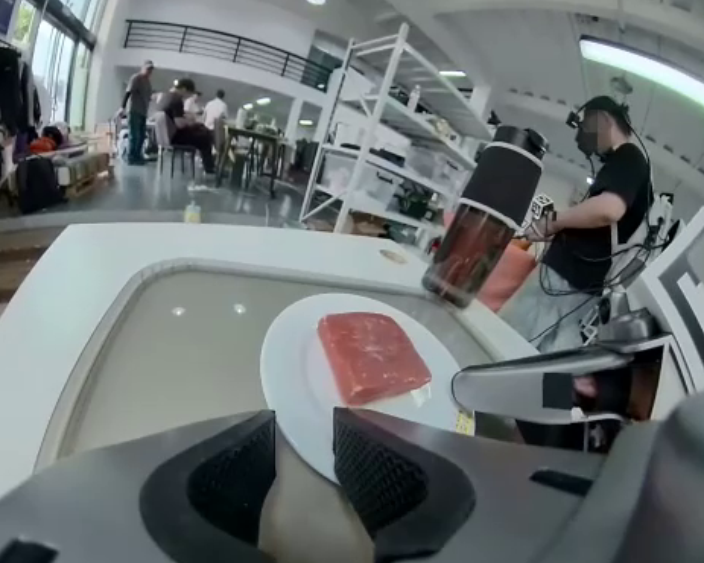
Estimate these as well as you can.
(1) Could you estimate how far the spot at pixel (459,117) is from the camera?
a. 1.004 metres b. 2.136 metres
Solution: b
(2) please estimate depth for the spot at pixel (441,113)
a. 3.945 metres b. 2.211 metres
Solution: b
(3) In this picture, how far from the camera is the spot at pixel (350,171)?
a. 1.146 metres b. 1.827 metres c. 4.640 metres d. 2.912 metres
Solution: b
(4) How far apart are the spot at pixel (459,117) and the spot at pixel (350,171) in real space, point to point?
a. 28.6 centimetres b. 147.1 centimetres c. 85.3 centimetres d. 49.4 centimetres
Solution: b
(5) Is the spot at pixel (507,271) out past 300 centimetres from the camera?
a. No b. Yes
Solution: a
